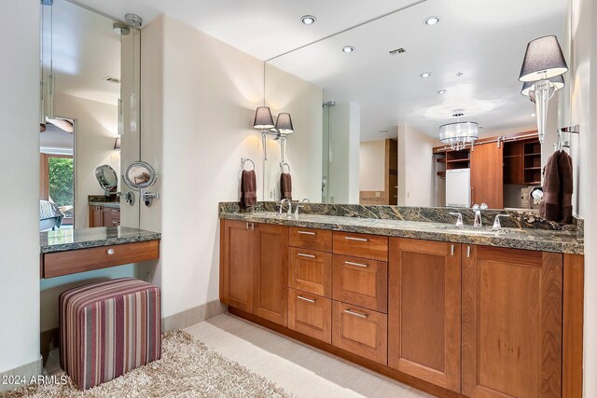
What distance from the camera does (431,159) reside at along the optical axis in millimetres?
2156

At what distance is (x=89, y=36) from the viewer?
236 centimetres

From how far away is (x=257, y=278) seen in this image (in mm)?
2479

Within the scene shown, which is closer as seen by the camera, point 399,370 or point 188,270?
point 399,370

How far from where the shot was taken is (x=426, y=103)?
221cm

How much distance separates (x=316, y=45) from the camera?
2707 millimetres

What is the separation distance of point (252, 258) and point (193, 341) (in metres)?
0.74

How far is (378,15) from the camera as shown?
2.27 metres

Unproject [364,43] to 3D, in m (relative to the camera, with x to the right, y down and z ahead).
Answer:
(0.55, -1.29, 2.49)

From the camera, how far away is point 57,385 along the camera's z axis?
1674 mm

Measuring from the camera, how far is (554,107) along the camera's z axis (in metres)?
1.69

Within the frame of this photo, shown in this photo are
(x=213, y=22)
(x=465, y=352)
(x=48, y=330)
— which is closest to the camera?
(x=465, y=352)

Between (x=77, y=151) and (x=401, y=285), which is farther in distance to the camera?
(x=77, y=151)

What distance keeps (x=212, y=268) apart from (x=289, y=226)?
97 centimetres

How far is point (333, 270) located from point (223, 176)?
1403mm

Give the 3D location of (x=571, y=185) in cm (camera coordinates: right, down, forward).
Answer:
(131, -6, 144)

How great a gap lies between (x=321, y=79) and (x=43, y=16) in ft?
7.15

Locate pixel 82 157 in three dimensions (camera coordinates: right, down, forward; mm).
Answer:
(-1723, -335, 2389)

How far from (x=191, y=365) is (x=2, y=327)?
102 cm

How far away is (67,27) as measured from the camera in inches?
88.0

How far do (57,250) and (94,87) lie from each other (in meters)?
1.39

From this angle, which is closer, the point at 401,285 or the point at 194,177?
the point at 401,285

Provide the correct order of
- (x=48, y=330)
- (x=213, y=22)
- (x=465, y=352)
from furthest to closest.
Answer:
(x=213, y=22) → (x=48, y=330) → (x=465, y=352)
